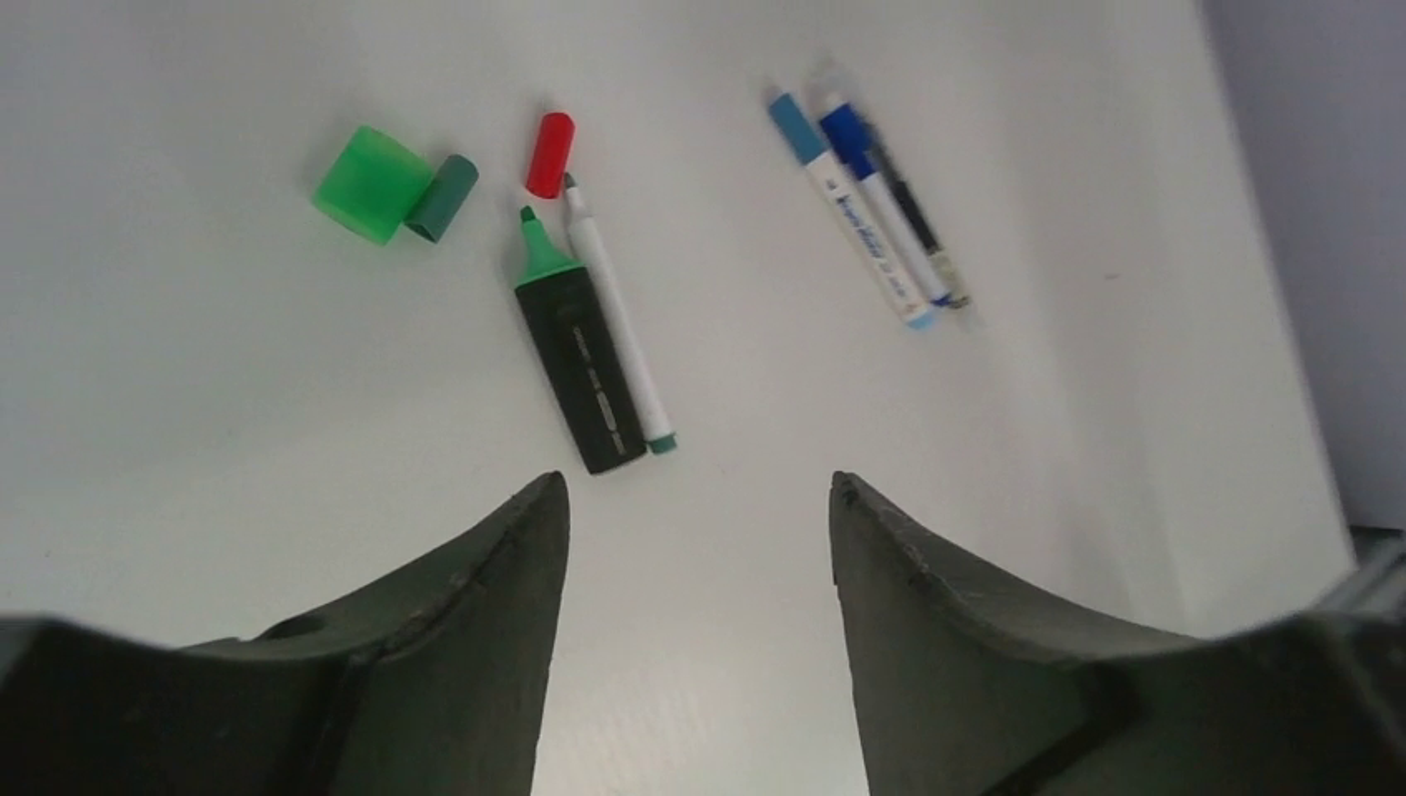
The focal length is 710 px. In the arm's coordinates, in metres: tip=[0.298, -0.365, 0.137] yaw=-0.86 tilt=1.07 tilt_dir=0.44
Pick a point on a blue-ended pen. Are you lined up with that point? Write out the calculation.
Blue-ended pen: pixel (906, 297)
Spot straight below the gripper: (553, 488)
Error right in the image ~ 0.159 m
Error up in the image ~ 0.086 m
Image right, in the arm's axes = (cos(yaw), sin(yaw)) = (cos(-0.86), sin(-0.86)) = (0.652, -0.758)
Image up, in the arm's axes = (-sin(yaw), cos(yaw)) = (0.758, 0.652)
Move = error right * image right + error up * image up = 0.159 * (0.652, -0.758) + 0.086 * (0.758, 0.652) = (0.169, -0.064) m
Target = tip + move = (0.298, -0.365) + (0.169, -0.064) = (0.467, -0.429) m
Length of the move = sqrt(0.169**2 + (-0.064)**2) = 0.181 m
Lined up (within 0.02 m)? 0.181 >= 0.02, so no
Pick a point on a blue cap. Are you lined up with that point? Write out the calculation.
Blue cap: pixel (793, 125)
Spot straight below the gripper: (553, 488)
Error right in the image ~ 0.098 m
Error up in the image ~ 0.156 m
Image right, in the arm's axes = (cos(yaw), sin(yaw)) = (cos(-0.86), sin(-0.86)) = (0.652, -0.758)
Image up, in the arm's axes = (-sin(yaw), cos(yaw)) = (0.758, 0.652)
Move = error right * image right + error up * image up = 0.098 * (0.652, -0.758) + 0.156 * (0.758, 0.652) = (0.182, 0.027) m
Target = tip + move = (0.298, -0.365) + (0.182, 0.027) = (0.480, -0.338) m
Length of the move = sqrt(0.182**2 + 0.027**2) = 0.184 m
Lined up (within 0.02 m)? 0.184 >= 0.02, so no
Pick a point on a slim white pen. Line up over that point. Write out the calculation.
Slim white pen: pixel (582, 232)
Spot straight below the gripper: (553, 488)
Error right in the image ~ 0.006 m
Error up in the image ~ 0.094 m
Image right, in the arm's axes = (cos(yaw), sin(yaw)) = (cos(-0.86), sin(-0.86)) = (0.652, -0.758)
Image up, in the arm's axes = (-sin(yaw), cos(yaw)) = (0.758, 0.652)
Move = error right * image right + error up * image up = 0.006 * (0.652, -0.758) + 0.094 * (0.758, 0.652) = (0.075, 0.057) m
Target = tip + move = (0.298, -0.365) + (0.075, 0.057) = (0.373, -0.308) m
Length of the move = sqrt(0.075**2 + 0.057**2) = 0.094 m
Lined up before the move (within 0.02 m)? 0.094 >= 0.02, so no
